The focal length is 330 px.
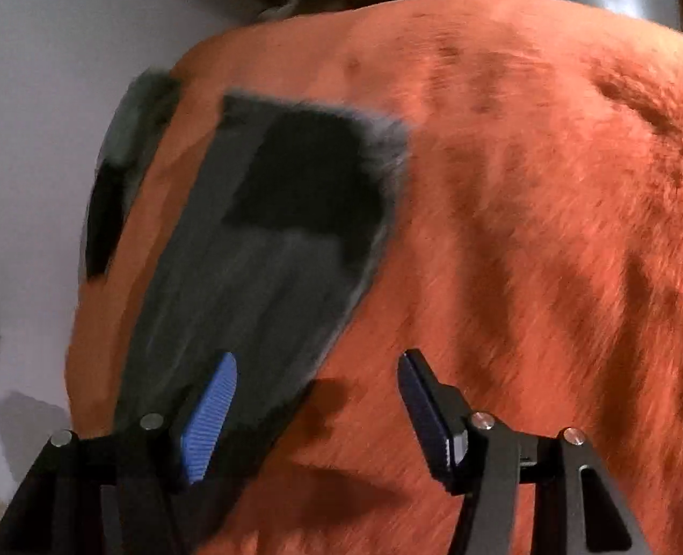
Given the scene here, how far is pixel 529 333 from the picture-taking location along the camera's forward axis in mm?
113

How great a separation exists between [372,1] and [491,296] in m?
1.050

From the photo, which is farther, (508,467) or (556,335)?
(556,335)

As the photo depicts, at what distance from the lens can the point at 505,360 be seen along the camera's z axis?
0.114m

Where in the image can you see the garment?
[263,238]

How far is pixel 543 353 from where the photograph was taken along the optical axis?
0.109m

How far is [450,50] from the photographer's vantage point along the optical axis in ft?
0.541

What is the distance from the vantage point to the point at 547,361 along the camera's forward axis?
0.353 ft

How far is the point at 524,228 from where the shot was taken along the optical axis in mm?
123

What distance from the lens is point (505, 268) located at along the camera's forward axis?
125mm

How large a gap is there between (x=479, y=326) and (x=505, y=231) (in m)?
0.041

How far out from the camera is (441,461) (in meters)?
0.070

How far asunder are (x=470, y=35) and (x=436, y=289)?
0.166 m

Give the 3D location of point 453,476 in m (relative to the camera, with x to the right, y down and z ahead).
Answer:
(0.027, 0.047, 0.065)

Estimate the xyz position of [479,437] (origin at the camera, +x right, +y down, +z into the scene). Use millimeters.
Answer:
(34, 39, 68)

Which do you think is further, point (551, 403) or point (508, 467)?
point (551, 403)

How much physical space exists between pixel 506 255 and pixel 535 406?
2.45 inches
